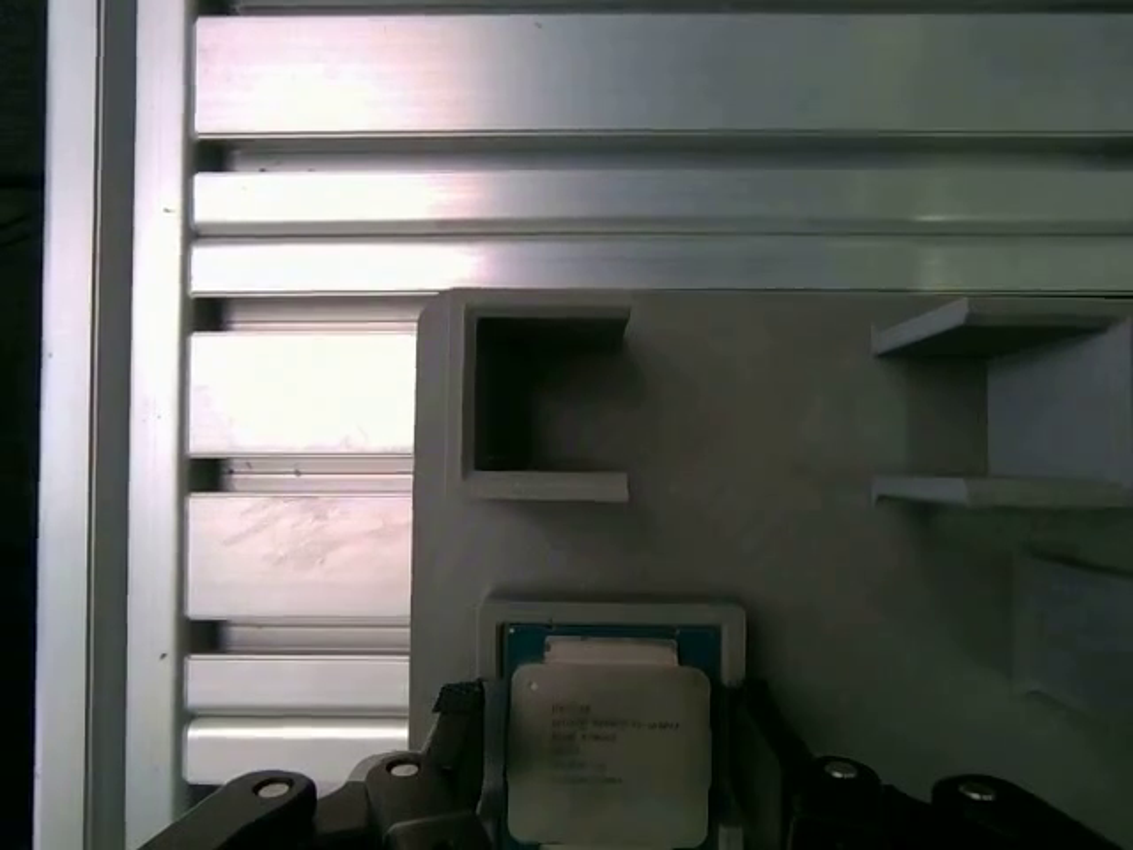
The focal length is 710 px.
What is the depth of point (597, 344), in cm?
15.7
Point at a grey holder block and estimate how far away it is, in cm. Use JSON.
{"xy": [514, 340], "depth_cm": 15.1}
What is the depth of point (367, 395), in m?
0.172
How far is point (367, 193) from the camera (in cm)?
17.4
